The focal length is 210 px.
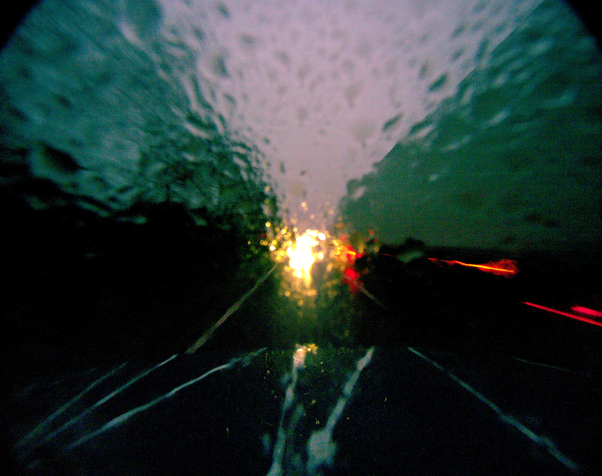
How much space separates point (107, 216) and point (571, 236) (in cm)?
1390

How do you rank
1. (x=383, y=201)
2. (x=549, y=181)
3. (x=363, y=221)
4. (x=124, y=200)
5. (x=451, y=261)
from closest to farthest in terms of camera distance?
(x=549, y=181) → (x=451, y=261) → (x=383, y=201) → (x=363, y=221) → (x=124, y=200)

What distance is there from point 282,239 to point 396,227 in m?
59.1

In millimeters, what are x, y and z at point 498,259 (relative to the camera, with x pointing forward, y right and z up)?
(2580, 2392, -234)

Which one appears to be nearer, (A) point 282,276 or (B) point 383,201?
(B) point 383,201

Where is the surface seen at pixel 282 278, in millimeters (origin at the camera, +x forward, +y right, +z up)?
(9119, -842, -1635)

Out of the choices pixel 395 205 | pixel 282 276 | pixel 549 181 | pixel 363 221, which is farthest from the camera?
pixel 282 276

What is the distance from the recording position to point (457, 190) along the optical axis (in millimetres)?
3319

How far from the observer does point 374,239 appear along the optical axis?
7.18 metres

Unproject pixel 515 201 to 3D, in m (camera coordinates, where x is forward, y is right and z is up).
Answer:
(2.45, 2.48, 0.45)

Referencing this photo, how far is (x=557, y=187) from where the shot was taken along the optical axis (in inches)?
80.4

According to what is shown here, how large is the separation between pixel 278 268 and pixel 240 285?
3.35 metres

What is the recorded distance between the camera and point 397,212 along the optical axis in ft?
17.7

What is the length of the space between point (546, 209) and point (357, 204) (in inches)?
299

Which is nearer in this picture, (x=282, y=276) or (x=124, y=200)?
(x=282, y=276)

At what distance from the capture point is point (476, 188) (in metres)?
2.94

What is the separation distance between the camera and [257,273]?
1149 cm

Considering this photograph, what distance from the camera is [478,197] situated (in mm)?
2956

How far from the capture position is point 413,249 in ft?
14.8

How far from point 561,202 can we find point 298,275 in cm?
839

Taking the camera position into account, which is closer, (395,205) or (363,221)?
(395,205)

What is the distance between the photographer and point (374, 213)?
23.6ft

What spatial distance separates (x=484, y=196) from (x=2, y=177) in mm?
11411
